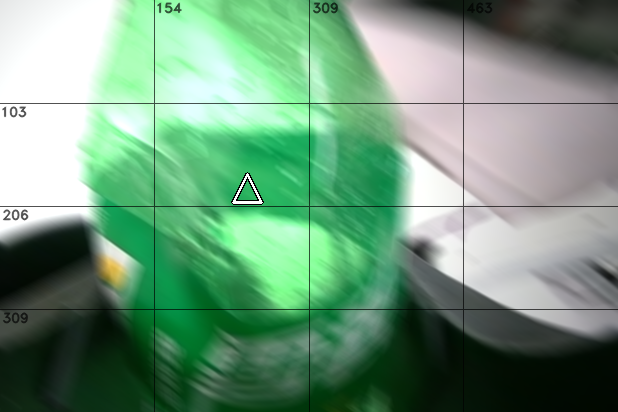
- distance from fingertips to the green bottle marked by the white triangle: 8.3 cm
